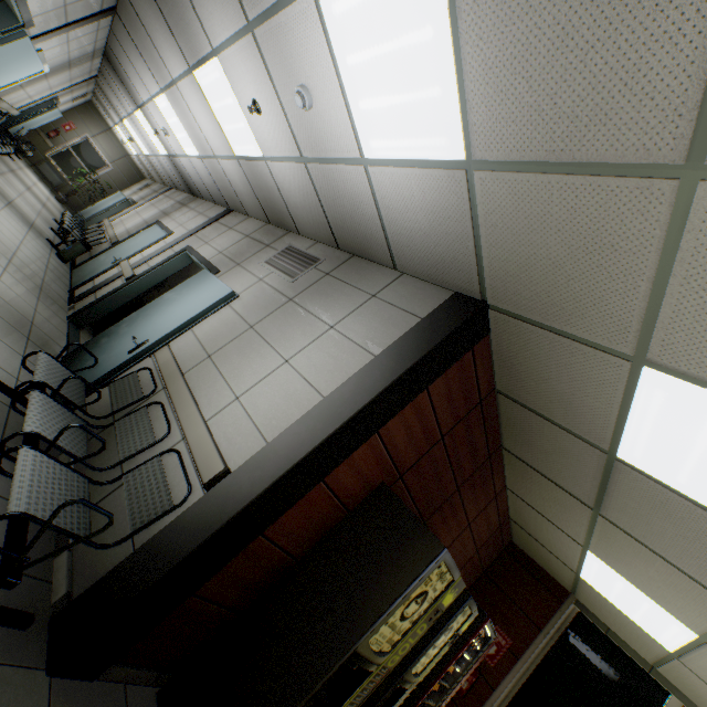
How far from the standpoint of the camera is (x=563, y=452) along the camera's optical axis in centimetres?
301

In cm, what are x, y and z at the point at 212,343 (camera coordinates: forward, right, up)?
(356, -142, 11)

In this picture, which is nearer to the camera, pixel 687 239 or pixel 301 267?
pixel 687 239

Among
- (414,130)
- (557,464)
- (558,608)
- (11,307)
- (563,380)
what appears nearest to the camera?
(414,130)

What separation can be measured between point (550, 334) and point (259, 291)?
9.81 feet

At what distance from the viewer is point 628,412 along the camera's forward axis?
2.20 m

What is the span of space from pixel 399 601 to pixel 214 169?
262 inches

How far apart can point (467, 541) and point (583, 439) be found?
2670 millimetres

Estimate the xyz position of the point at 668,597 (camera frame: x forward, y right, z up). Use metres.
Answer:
(3.12, 2.78, -2.15)

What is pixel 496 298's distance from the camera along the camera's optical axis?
2482 mm

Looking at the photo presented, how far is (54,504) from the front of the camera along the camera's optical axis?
1.87m

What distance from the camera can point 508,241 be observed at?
2.09 m

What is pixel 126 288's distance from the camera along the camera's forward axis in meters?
5.73

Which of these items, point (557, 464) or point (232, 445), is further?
point (557, 464)

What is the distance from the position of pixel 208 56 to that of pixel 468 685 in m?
8.22

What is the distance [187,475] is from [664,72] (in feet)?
9.61

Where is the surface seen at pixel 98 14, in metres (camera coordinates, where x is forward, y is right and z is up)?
(4.85, -3.49, 4.65)

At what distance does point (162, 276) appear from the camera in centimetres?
595

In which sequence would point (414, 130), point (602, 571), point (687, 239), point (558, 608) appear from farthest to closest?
1. point (558, 608)
2. point (602, 571)
3. point (414, 130)
4. point (687, 239)

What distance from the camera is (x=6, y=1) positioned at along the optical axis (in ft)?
12.6

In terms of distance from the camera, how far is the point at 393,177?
2.54 m

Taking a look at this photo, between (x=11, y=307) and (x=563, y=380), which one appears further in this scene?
(x=11, y=307)

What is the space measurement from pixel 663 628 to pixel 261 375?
4.71m
